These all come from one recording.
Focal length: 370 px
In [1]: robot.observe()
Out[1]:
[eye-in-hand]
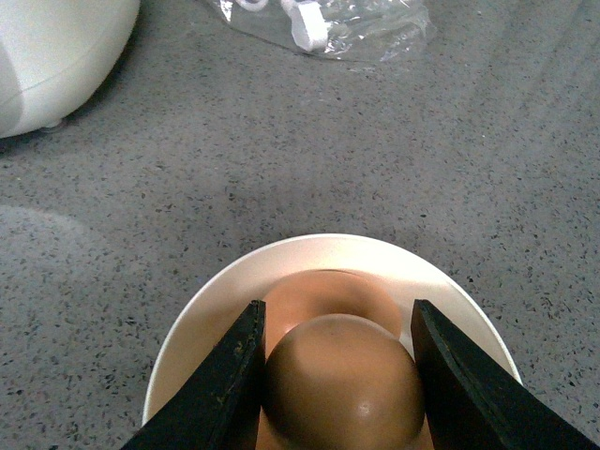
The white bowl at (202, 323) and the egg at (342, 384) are 6.6 cm apart.
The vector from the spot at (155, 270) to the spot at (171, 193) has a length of 4.8 cm.
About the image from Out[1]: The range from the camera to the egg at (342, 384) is 7.9 cm.
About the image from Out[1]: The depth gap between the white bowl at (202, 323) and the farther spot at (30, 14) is 4.6 cm.
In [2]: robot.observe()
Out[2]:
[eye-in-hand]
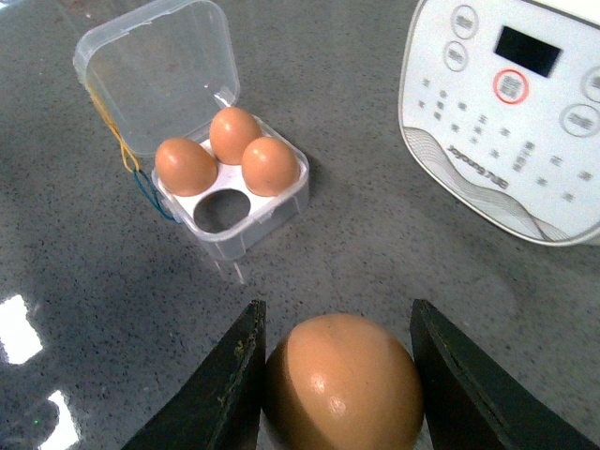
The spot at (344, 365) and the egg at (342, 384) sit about 0.4 cm from each other.
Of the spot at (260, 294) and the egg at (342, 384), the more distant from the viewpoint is the spot at (260, 294).
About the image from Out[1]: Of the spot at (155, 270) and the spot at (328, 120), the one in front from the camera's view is the spot at (155, 270).
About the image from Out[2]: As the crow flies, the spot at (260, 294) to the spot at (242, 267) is 2.6 cm.
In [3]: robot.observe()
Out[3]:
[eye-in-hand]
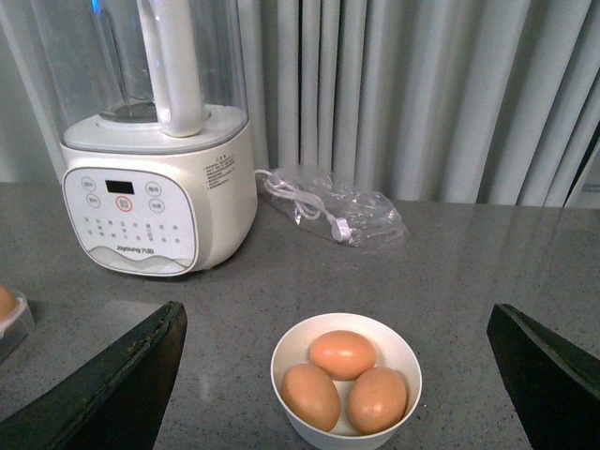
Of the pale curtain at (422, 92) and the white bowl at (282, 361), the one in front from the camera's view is the white bowl.
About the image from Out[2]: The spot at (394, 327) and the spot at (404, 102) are 15.2 cm apart.
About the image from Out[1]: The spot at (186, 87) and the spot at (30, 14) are 9.8 cm apart.
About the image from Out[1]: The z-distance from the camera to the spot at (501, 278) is 18.6 cm.
